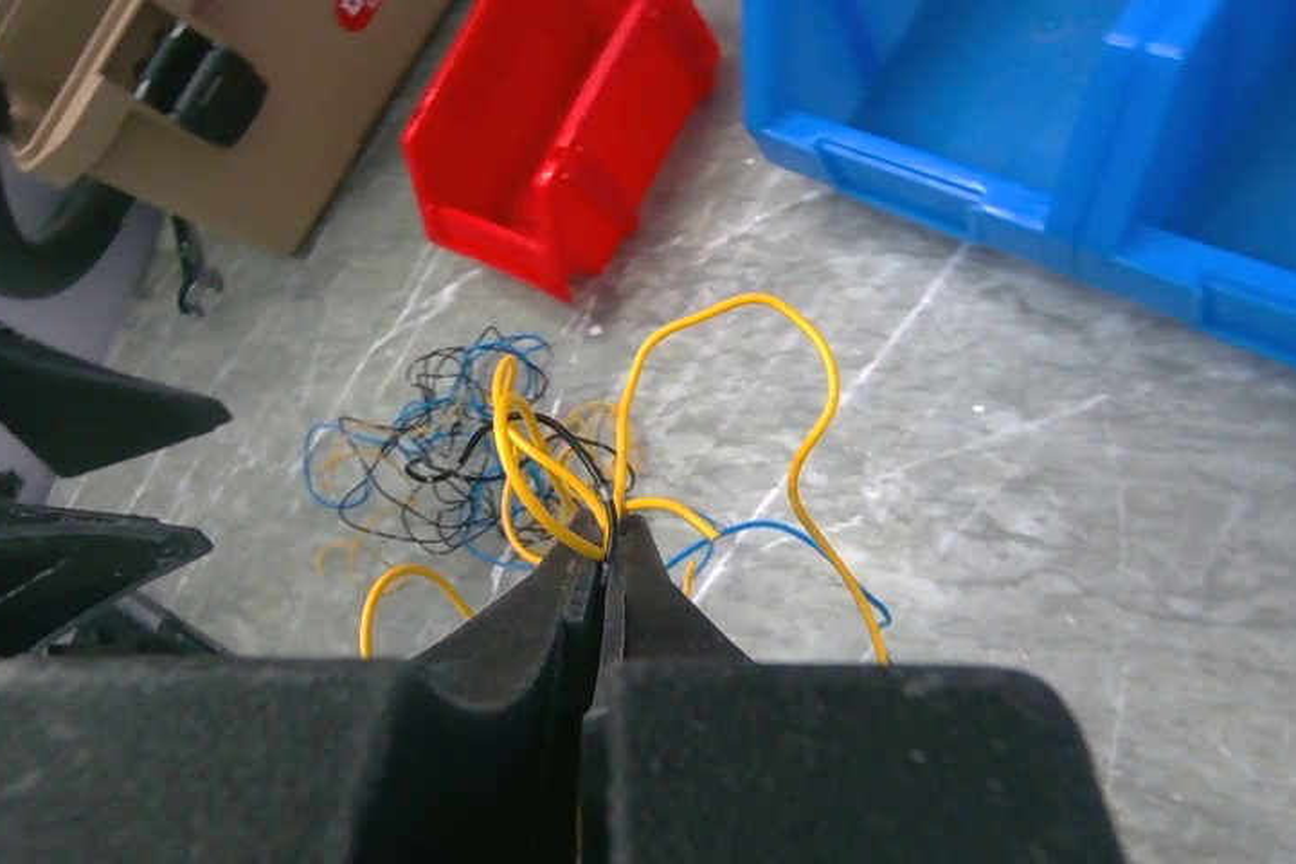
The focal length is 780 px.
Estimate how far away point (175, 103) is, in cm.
45.0
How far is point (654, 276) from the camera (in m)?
0.423
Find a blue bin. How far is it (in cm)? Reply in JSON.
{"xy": [1133, 139], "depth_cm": 23.6}
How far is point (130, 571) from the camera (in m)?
0.271
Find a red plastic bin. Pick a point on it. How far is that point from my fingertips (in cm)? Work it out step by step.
Where the fingertips would meet: at (610, 526), depth ≈ 14.9 cm
Red plastic bin: at (629, 53), depth ≈ 37.4 cm
Ahead = object depth - fingertip depth = 37.4 - 14.9 = 22.5 cm
Right of the fingertips ≈ 0.0 cm
Down from the fingertips ≈ -19.9 cm
Total distance = sqrt(ahead^2 + right^2 + down^2) = sqrt(22.5^2 + 0.0^2 + (-19.9)^2) = 30.0 cm
